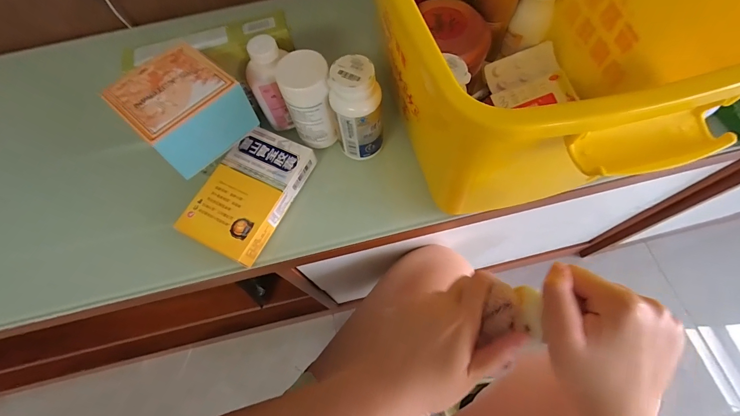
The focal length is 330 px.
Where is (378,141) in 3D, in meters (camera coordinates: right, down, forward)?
(0.009, -0.072, 0.351)

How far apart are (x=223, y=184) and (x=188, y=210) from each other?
41mm

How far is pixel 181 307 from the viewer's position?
0.54 metres

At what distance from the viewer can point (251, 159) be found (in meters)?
0.34

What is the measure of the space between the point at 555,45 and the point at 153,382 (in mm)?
1017

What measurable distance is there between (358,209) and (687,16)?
34.2cm

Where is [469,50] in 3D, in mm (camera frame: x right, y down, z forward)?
(100, -159, 330)

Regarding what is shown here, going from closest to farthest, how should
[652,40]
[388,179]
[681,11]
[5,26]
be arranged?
[681,11] < [652,40] < [388,179] < [5,26]

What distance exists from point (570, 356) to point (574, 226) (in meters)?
0.49

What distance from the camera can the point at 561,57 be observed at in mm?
373

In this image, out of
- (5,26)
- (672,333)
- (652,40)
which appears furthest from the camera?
(5,26)

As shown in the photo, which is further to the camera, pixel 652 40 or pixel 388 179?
pixel 388 179

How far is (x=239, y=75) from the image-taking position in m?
0.34

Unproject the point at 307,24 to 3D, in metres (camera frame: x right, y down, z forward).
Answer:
(-0.089, -0.261, 0.466)

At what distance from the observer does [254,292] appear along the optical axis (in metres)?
0.51

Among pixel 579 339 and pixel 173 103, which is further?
pixel 173 103

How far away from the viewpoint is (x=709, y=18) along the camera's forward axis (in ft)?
0.78

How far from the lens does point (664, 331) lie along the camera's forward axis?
0.20 metres

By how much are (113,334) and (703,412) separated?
3.673 feet

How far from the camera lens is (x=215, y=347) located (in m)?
0.78

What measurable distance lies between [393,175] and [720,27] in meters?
0.30

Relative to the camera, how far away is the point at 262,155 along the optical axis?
346 millimetres

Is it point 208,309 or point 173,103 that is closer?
point 173,103
